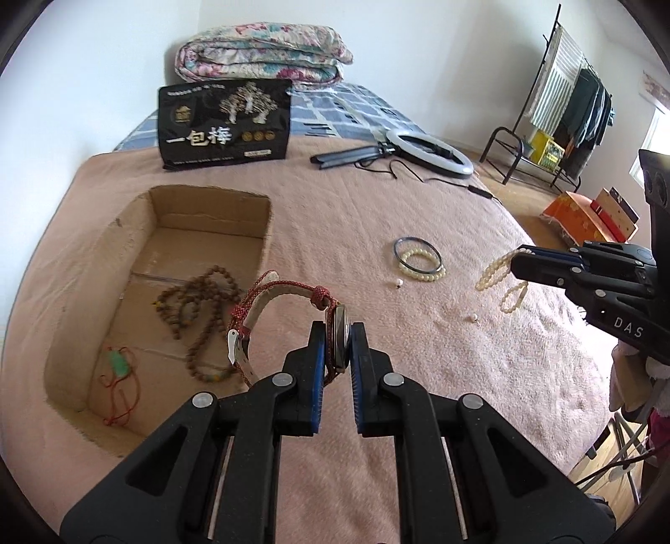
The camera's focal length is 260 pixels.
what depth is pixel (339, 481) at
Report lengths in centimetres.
Roughly 14.9 cm from the viewpoint.
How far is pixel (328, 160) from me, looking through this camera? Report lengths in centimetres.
Pixel (328, 160) sits about 44.0 cm away.
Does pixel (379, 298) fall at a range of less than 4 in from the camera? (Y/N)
N.
